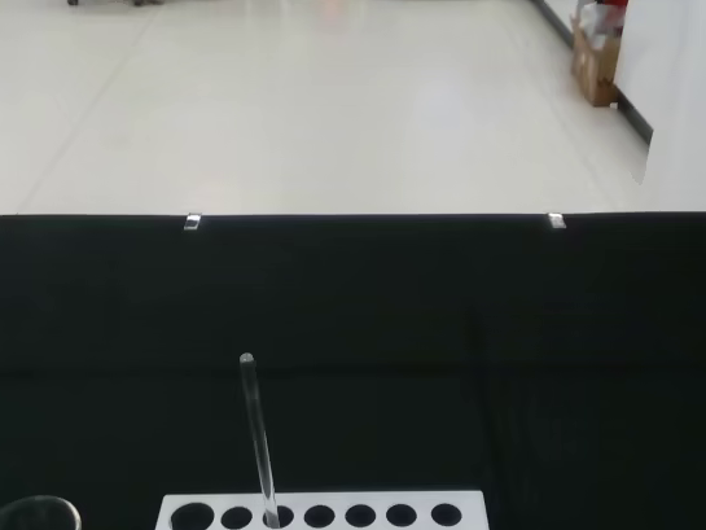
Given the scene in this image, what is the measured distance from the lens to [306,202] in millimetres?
2533

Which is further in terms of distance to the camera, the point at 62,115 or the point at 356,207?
the point at 62,115

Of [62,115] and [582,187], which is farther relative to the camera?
[62,115]

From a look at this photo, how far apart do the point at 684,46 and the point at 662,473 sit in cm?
104.1

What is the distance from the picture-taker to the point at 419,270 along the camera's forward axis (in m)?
0.980

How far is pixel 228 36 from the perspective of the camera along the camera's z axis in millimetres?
3935

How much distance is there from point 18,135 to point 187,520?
8.596 ft

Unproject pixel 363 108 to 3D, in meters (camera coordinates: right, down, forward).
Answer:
(0.043, -0.640, 3.232)

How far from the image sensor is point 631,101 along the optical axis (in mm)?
3288

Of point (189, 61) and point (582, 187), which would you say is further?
point (189, 61)

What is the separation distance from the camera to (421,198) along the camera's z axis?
2599mm

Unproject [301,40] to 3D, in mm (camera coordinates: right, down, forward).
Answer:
(-254, -1107, 3941)

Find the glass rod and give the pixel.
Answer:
(259, 437)

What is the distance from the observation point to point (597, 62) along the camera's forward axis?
3543 millimetres

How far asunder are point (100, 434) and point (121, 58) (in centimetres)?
316.0

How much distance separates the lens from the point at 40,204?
2449 millimetres

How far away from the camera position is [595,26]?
11.736ft

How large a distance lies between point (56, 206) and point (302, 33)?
1990mm
